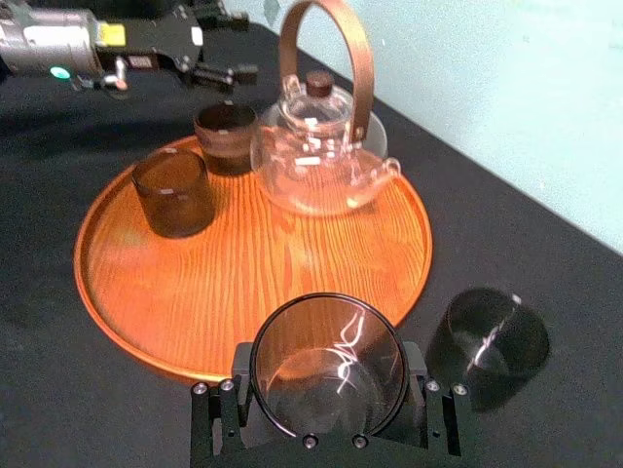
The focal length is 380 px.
- Please compute the straight-line distance between the point at 522,271 and the point at 107,98.
a. 0.07 m
b. 0.14 m
c. 0.60 m
d. 0.29 m
- c
- Please compute the straight-line distance between the point at 301,292 and the point at 285,176.
a. 0.11 m
b. 0.06 m
c. 0.22 m
d. 0.42 m
- a
- Please compute the straight-line distance between the point at 213,267 and the point at 551,254.
a. 0.03 m
b. 0.07 m
c. 0.15 m
d. 0.32 m
- d
- Estimate the camera's range to the point at 522,271.
a. 0.35 m
b. 1.13 m
c. 0.19 m
d. 0.63 m
- a
- The point at 301,292 closer than 0.8 m to the lens?
a. No
b. Yes
- b
- Please report the distance between the lens and the point at 107,98.
a. 0.57 m
b. 6.06 m
c. 2.75 m
d. 1.25 m
- a
